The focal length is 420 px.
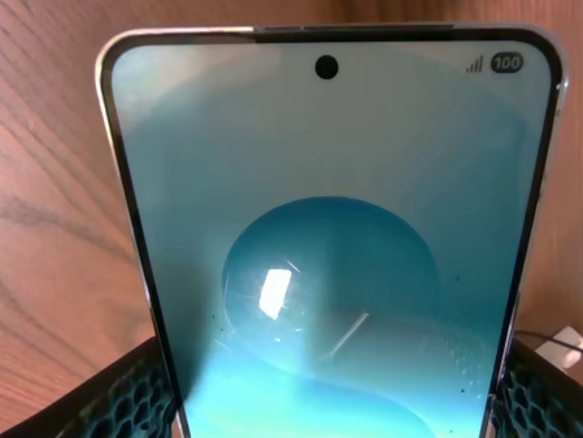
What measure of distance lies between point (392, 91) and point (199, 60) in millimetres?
31

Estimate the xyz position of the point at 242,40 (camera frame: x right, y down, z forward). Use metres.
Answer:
(-0.007, -0.027, 0.065)

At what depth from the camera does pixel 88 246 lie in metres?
0.253

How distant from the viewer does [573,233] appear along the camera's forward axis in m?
0.442

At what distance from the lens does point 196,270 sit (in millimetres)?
82

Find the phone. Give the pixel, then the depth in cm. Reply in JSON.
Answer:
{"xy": [331, 228], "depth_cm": 7.5}

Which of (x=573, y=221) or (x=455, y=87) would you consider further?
(x=573, y=221)

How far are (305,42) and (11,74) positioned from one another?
0.605ft

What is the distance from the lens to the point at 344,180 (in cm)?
7.1

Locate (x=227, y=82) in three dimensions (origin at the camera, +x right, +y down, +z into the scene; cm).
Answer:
(-1.0, -2.2, 6.8)

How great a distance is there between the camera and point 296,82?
66 mm

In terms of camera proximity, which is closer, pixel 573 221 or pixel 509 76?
pixel 509 76

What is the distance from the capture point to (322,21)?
22.6 centimetres

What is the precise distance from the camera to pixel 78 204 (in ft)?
0.780

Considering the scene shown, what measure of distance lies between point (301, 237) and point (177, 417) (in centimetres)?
5.3

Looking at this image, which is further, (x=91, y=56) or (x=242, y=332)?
(x=91, y=56)

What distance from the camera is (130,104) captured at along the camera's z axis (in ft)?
0.236

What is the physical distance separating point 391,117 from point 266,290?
4.0 centimetres
